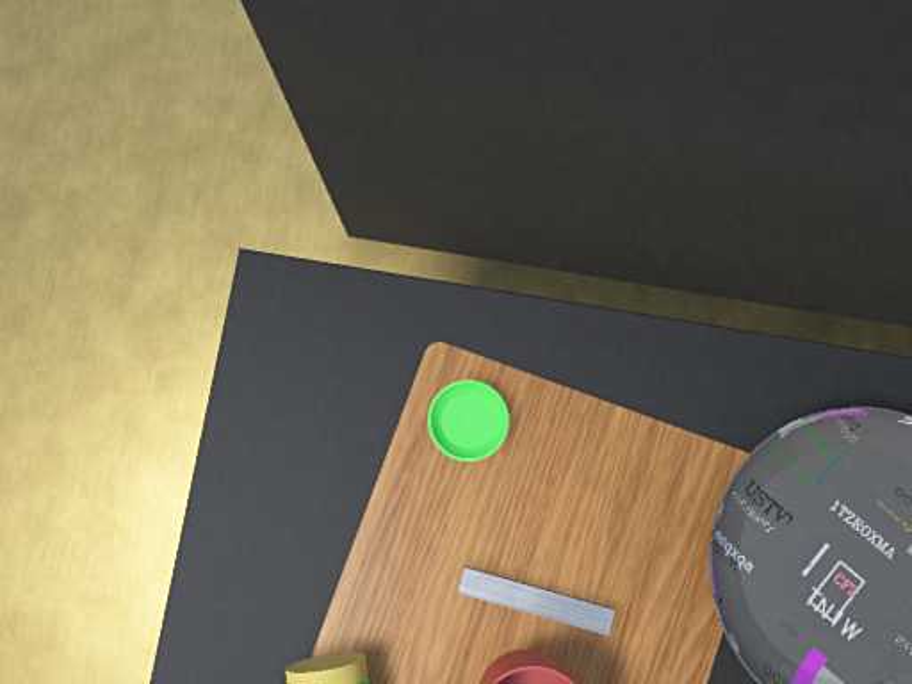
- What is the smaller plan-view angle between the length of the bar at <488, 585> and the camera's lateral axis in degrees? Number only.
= 16
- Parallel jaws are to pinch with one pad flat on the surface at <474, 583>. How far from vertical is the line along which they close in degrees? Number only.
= 1
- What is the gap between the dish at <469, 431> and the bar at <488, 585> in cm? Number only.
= 8.5
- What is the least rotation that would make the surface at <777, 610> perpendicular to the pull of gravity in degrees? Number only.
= 0
